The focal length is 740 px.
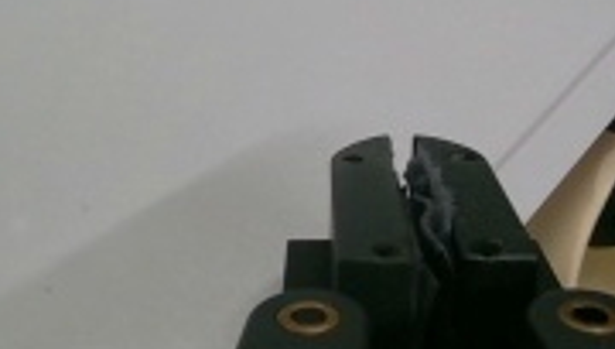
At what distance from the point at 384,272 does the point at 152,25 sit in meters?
0.068

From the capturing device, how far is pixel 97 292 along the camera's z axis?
98 millimetres

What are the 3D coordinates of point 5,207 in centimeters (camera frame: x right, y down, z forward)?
(-4.1, 0.4, 10.1)

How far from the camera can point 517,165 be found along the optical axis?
0.408 feet

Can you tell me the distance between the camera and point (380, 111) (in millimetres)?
125

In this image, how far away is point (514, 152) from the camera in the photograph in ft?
0.414

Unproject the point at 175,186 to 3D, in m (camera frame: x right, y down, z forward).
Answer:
(-0.019, 0.002, 0.109)

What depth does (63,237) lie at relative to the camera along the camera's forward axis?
101mm

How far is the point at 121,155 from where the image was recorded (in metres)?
0.109

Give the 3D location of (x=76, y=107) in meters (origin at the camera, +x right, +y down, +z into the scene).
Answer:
(-0.034, -0.010, 0.112)

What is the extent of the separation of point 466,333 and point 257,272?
36 millimetres

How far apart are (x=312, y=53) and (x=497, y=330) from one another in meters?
0.066

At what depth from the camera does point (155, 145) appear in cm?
11.2

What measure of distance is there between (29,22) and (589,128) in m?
0.097

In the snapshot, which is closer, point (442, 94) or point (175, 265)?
point (175, 265)

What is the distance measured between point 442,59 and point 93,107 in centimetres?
6.1

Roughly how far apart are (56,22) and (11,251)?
0.133ft

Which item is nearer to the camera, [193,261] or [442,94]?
[193,261]

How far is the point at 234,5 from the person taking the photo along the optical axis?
0.130 m

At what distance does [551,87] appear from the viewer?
13.7cm
